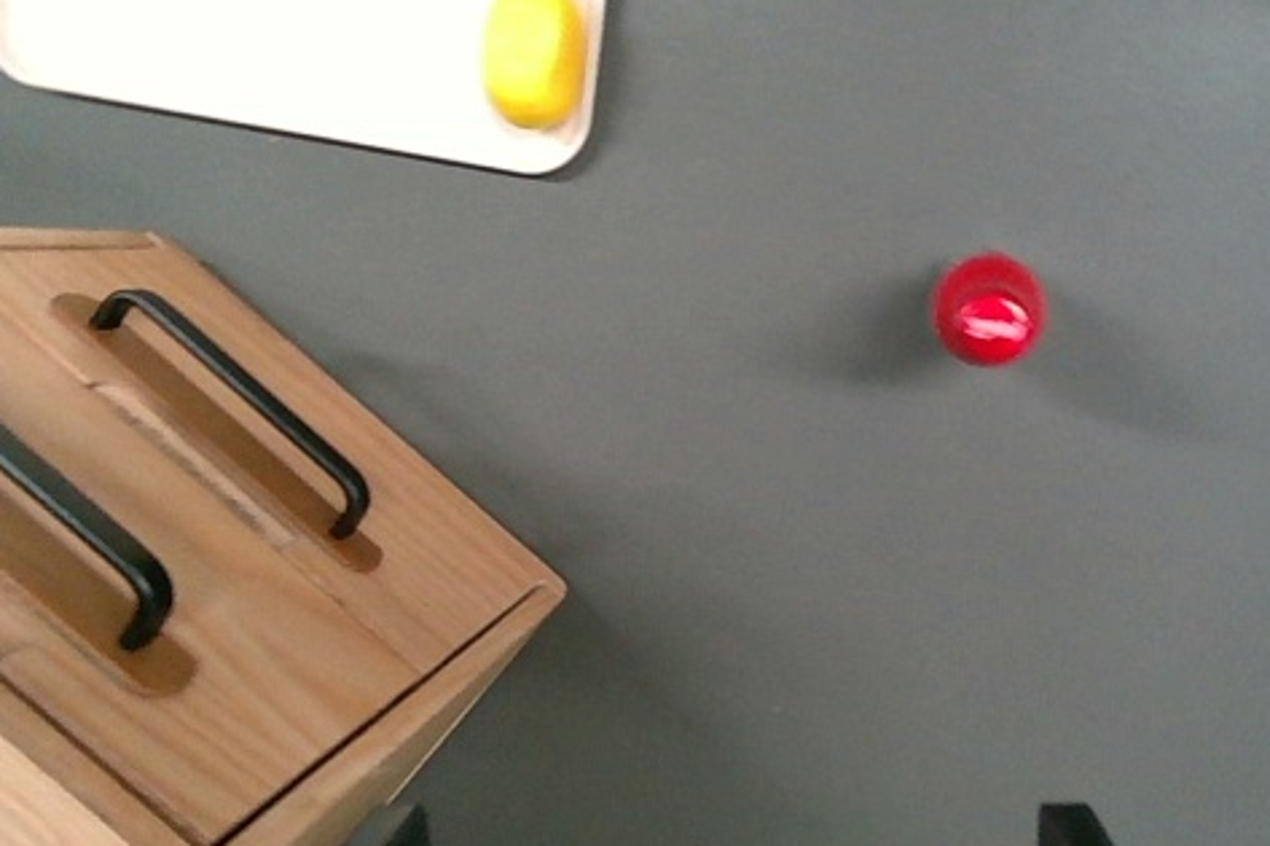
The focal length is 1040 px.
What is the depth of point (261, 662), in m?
0.429
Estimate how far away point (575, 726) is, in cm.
68.9
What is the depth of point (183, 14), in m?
0.605
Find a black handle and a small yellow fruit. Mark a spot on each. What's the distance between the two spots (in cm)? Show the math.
Black handle: pixel (116, 304), depth: about 51.9 cm
Small yellow fruit: pixel (535, 36), depth: about 53.9 cm
Offset in the image plane: about 25.2 cm
Depth offset = 53.9 - 51.9 = 2.0 cm
Straight-line distance = sqrt(offset in the image plane^2 + depth offset^2) = sqrt(25.2^2 + 2.0^2) = 25.3 cm
